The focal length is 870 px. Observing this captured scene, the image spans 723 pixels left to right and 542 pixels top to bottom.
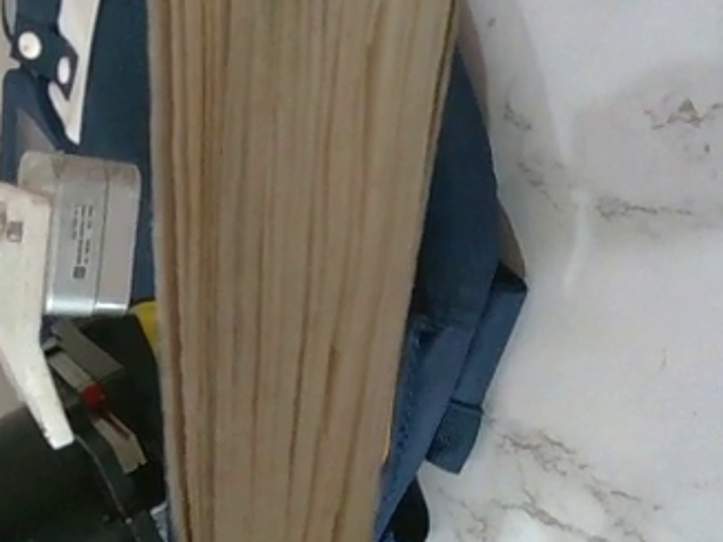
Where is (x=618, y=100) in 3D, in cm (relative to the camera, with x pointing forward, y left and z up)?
(26.2, -7.3, 4.9)

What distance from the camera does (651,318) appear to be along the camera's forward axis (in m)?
0.25

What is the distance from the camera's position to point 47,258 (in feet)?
0.70

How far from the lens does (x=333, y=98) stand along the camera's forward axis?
0.05 meters

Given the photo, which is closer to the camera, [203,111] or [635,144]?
[203,111]

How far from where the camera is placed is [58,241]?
0.22 meters

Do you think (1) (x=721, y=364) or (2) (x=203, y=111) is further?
(1) (x=721, y=364)

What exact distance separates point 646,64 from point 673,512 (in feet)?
0.41

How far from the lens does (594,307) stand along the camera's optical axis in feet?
0.88

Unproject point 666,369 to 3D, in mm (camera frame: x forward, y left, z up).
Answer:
(247, -82, -27)

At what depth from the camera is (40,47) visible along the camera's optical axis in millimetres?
465

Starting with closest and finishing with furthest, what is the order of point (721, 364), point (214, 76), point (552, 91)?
1. point (214, 76)
2. point (721, 364)
3. point (552, 91)

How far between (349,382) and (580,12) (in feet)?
0.80

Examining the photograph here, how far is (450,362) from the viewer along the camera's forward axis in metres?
0.29

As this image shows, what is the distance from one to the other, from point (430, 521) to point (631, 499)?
0.09m

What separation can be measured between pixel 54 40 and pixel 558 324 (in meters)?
0.32

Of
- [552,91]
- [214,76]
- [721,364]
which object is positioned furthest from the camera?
[552,91]

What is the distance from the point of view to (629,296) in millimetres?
258

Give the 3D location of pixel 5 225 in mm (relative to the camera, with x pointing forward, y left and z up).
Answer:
(217, 92, 12)

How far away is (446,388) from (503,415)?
2.1 cm

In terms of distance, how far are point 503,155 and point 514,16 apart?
45 millimetres

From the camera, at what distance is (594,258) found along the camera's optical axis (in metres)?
0.27

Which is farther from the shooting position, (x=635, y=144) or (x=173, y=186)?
(x=635, y=144)
